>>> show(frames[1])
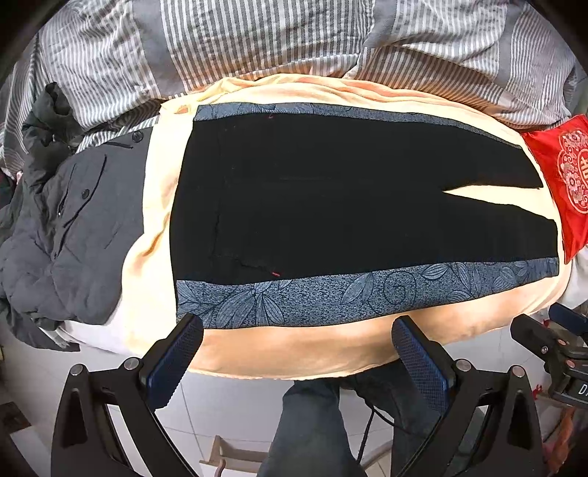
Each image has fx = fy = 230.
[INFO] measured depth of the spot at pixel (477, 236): 10.9 inches
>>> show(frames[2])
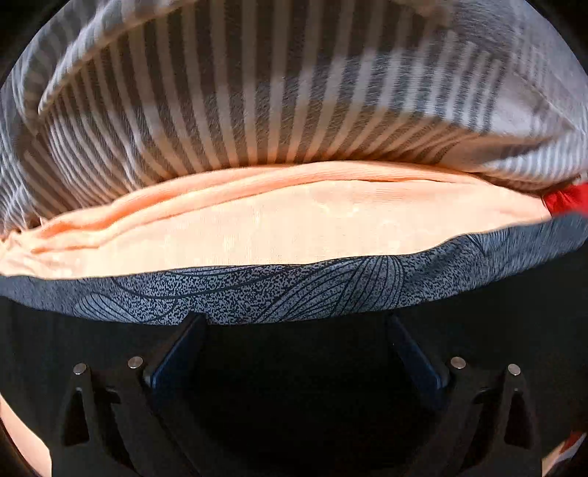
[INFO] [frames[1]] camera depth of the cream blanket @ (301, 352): 10.9 inches
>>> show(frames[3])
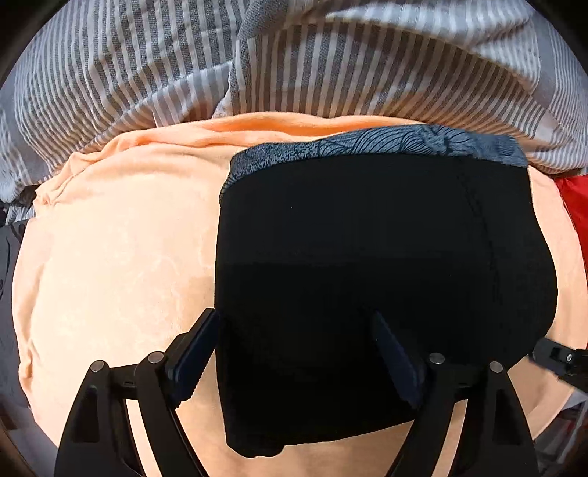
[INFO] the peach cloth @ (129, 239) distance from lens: 6.9 inches
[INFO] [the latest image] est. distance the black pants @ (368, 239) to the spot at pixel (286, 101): 6.4 inches
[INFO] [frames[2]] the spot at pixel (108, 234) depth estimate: 6.0 inches
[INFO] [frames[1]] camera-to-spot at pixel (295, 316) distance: 10.0 inches
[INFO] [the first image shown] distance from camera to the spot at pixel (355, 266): 10.5 inches
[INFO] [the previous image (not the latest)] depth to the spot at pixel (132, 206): 5.9 inches
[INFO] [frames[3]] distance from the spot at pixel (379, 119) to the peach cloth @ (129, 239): 11.0 inches
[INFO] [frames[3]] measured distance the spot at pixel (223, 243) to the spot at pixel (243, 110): 5.5 inches
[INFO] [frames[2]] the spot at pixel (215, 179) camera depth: 5.9 inches
